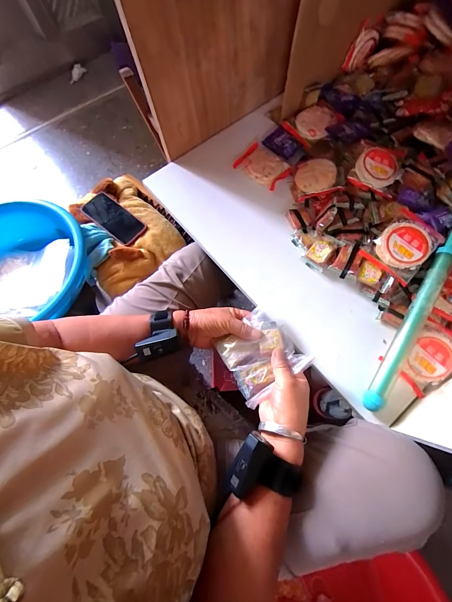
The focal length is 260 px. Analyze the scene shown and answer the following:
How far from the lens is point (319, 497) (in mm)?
329

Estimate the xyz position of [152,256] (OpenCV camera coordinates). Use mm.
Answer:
(-176, -107, 630)

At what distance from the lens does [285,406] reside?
0.36 m

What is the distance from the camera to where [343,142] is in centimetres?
57.4

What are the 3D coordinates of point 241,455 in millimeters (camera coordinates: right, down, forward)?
(19, 187, 319)

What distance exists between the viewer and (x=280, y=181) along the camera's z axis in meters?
0.57

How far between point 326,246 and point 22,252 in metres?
0.72

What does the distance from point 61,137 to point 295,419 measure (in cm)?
155.9

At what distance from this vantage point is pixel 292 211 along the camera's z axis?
1.765ft

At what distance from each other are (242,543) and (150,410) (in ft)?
0.61

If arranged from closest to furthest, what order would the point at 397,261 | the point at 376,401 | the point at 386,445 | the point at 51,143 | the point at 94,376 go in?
the point at 94,376 < the point at 386,445 < the point at 376,401 < the point at 397,261 < the point at 51,143

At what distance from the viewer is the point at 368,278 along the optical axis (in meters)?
0.46

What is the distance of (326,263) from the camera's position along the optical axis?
48.5 centimetres

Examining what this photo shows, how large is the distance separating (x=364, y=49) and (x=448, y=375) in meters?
0.71

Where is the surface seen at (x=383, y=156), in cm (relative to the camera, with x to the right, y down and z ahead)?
(29.9, -27.6, 50.2)

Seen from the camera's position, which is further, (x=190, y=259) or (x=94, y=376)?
(x=190, y=259)

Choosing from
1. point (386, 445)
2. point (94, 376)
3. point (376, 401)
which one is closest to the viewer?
point (94, 376)

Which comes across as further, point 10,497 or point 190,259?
point 190,259

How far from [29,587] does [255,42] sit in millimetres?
853

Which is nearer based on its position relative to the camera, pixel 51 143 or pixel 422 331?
pixel 422 331

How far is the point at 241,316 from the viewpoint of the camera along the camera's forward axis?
0.48 meters

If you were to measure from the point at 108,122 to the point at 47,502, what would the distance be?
1547 mm

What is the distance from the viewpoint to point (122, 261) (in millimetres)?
592
